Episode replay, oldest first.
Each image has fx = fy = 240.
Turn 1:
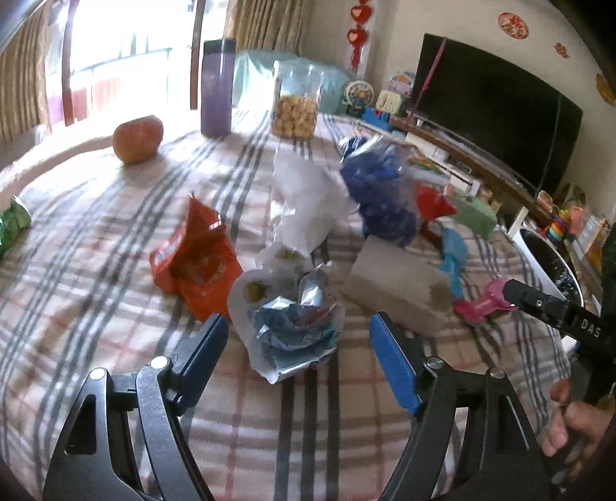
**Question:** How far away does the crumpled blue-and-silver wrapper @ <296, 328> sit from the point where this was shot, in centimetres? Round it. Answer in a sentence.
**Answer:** From where the picture was taken, the crumpled blue-and-silver wrapper @ <296, 328> is about 11 centimetres away.

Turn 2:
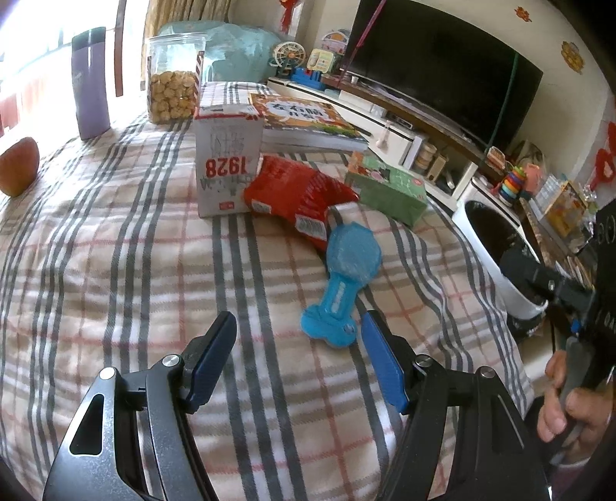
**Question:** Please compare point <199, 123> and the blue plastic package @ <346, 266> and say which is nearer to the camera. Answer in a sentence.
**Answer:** Weighing point <199, 123> against the blue plastic package @ <346, 266> for camera distance, the nearer is point <199, 123>.

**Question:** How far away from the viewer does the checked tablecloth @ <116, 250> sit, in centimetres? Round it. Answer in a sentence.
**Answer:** Looking through the camera, the checked tablecloth @ <116, 250> is about 14 centimetres away.

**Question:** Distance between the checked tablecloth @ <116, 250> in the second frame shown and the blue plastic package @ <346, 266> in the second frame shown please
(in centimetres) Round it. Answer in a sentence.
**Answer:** From the checked tablecloth @ <116, 250> in the second frame shown to the blue plastic package @ <346, 266> in the second frame shown it is 17 centimetres.

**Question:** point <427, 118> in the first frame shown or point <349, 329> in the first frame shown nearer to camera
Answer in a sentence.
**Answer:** Of point <427, 118> in the first frame shown and point <349, 329> in the first frame shown, the camera is closer to point <349, 329> in the first frame shown.

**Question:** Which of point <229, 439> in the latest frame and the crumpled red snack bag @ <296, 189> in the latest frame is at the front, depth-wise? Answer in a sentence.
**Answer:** Depth-wise, of point <229, 439> in the latest frame and the crumpled red snack bag @ <296, 189> in the latest frame, the nearer is point <229, 439> in the latest frame.

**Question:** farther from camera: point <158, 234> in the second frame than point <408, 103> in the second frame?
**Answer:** Nope.

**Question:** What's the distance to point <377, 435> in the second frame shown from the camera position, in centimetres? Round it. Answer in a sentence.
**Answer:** Point <377, 435> in the second frame shown sits 10 centimetres from the camera.

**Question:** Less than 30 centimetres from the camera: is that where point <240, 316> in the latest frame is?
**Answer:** Yep.

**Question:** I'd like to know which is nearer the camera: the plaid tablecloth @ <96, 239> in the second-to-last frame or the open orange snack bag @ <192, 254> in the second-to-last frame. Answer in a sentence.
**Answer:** Weighing the plaid tablecloth @ <96, 239> in the second-to-last frame against the open orange snack bag @ <192, 254> in the second-to-last frame for camera distance, the nearer is the open orange snack bag.

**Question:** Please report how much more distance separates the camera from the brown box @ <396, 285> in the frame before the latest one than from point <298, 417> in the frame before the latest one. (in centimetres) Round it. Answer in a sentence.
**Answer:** Behind point <298, 417> in the frame before the latest one, at a greater camera distance, sits the brown box @ <396, 285> in the frame before the latest one, by 4 centimetres.

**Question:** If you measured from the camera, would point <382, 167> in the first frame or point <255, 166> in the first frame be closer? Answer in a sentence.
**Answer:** Depth-wise, of point <382, 167> in the first frame and point <255, 166> in the first frame, the nearer is point <382, 167> in the first frame.

